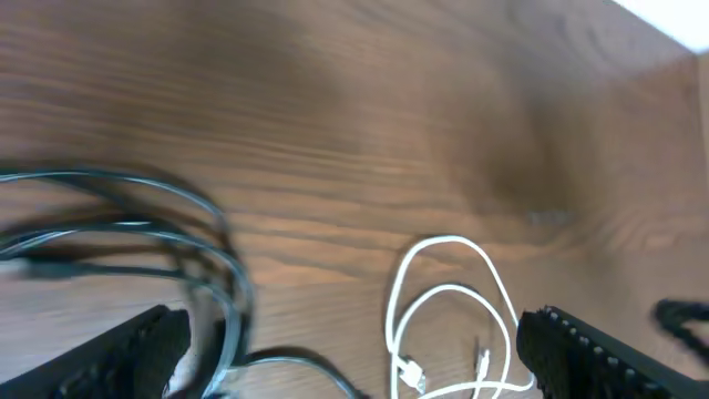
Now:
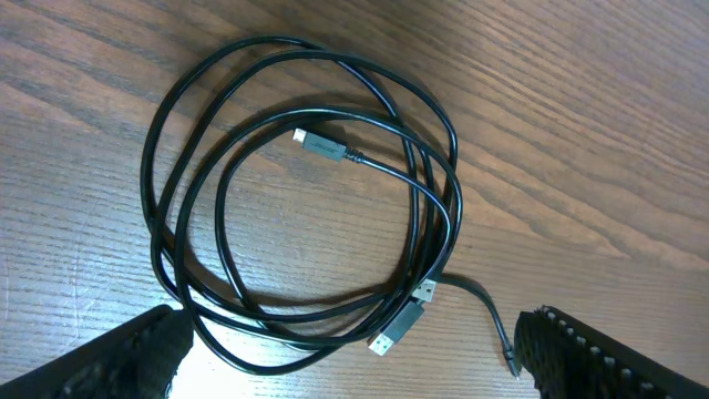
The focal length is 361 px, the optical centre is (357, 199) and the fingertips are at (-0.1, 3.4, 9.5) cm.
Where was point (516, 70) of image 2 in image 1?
[270, 131]
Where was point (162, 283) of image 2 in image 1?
out of view
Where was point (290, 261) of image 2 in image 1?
out of view
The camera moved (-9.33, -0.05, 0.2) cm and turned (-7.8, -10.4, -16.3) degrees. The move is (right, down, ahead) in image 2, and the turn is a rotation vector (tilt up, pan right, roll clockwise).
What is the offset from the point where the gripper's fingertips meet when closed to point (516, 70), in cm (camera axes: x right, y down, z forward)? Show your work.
Same point in image 1: (270, 131)
Lens distortion: small
With the camera's turn undone = (270, 131) rotated by (7.8, 10.4, 16.3) degrees = (364, 68)
Shift in x = 364 - 516 = -152 px
Pixels from centre = 364 - 357 = 7 px
Depth = (focal length * move right - pixels from centre * move ahead) / shift = (361 * (-9.33) - 7 * 0.2) / (-152) = (-3368.13 - 1.4) / (-152) = -3369.53 / (-152) = 22.2 cm
Right of the camera = (x - centre x) * depth / focal length = (516 - 357) * 22.2 / 361 = 9.8 cm
Down from the camera = (y - centre y) * depth / focal length = (70 - 199) * 22.2 / 361 = -7.9 cm
Offset = (right, down, depth) - fingertips = (9.8, -7.9, 22.2) - (-0.1, 3.4, 9.5) = (9.9, -11.3, 12.7) cm
Would the fingertips close on that exact spot? no
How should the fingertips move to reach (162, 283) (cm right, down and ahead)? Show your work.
Same point in image 1: out of view, so can't triangulate
Depth: about 16.4 cm
Right of the camera = (x - centre x) * depth / focal length = (162 - 357) * 16.4 / 361 = -8.9 cm
Down from the camera = (y - centre y) * depth / focal length = (283 - 199) * 16.4 / 361 = 3.8 cm
Offset = (right, down, depth) - fingertips = (-8.9, 3.8, 16.4) - (-0.1, 3.4, 9.5) = (-8.8, 0.4, 6.9) cm
Would the fingertips close on that exact spot? no
